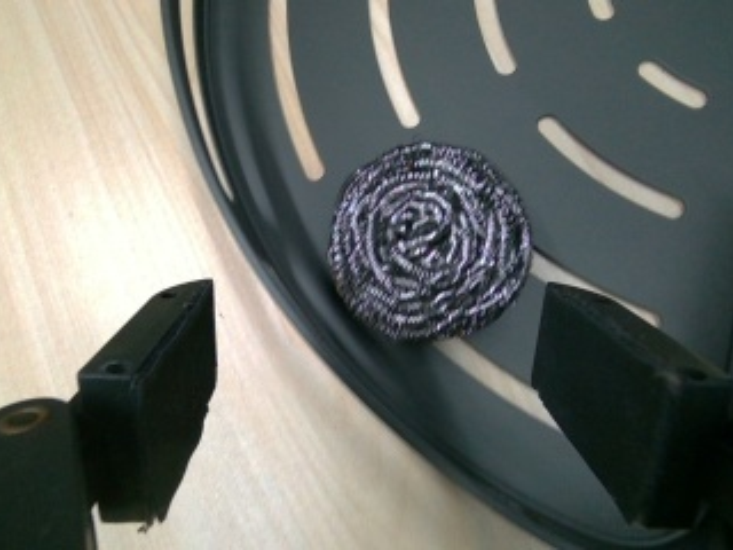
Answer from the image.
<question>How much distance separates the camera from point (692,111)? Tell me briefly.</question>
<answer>Along the camera's viewing axis, point (692,111) is 17.8 centimetres out.</answer>
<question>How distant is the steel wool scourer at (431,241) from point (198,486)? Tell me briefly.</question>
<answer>From point (198,486) to the steel wool scourer at (431,241) it is 11.6 centimetres.</answer>
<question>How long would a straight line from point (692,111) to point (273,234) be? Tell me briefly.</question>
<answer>Point (692,111) and point (273,234) sit about 15.0 centimetres from each other.</answer>
